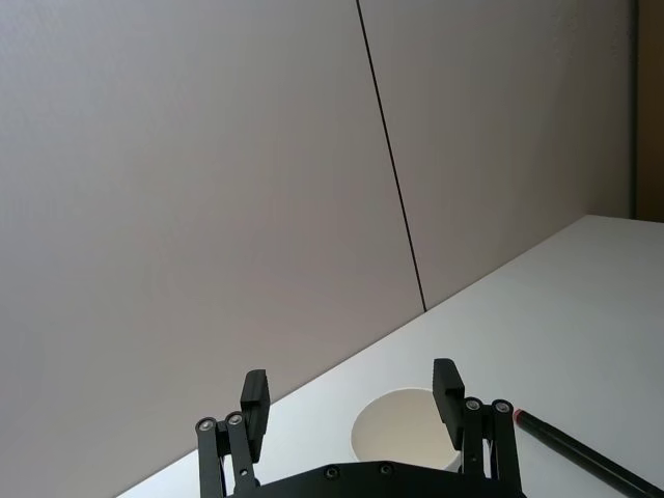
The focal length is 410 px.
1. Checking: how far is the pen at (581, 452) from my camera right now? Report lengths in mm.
Looking through the camera, the pen at (581, 452) is about 353 millimeters away.
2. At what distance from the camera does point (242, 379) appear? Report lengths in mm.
Looking through the camera, point (242, 379) is about 510 millimeters away.
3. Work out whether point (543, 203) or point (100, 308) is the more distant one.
Of point (543, 203) and point (100, 308), the more distant from the viewpoint is point (543, 203).
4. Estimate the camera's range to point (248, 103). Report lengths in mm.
The image puts point (248, 103) at a depth of 459 millimeters.
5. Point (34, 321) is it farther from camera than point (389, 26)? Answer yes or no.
No
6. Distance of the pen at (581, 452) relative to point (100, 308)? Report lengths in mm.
In the real scene, point (100, 308) and the pen at (581, 452) are separated by 475 millimeters, point to point.
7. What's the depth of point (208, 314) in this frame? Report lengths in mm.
The camera sees point (208, 314) at a depth of 475 millimeters.
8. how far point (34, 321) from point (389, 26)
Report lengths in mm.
Point (34, 321) and point (389, 26) sit about 522 millimeters from each other.
